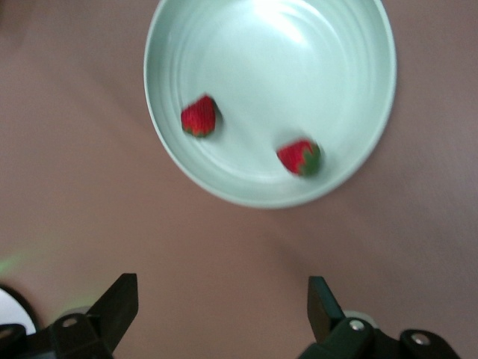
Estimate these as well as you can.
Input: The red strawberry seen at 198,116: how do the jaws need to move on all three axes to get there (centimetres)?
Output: 2.7 cm left, 11.2 cm up and 9.9 cm forward.
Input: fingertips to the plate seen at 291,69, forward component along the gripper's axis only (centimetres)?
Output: 7.8 cm.
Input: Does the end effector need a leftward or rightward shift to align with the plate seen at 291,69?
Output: Right.
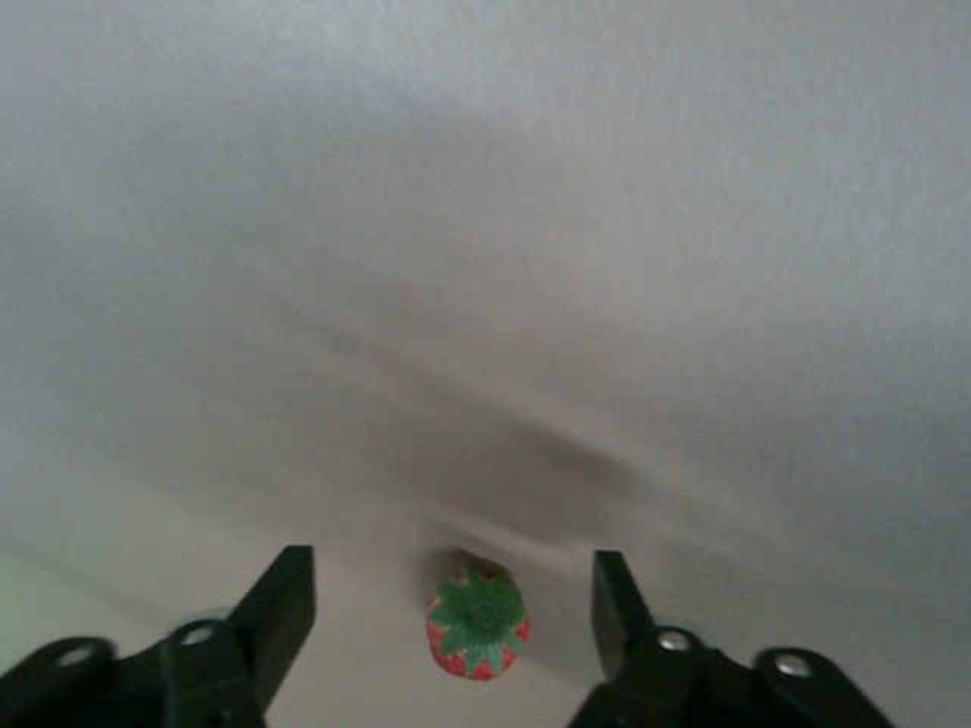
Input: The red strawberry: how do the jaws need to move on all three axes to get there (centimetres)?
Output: 0.7 cm right, 1.1 cm down and 0.5 cm forward.
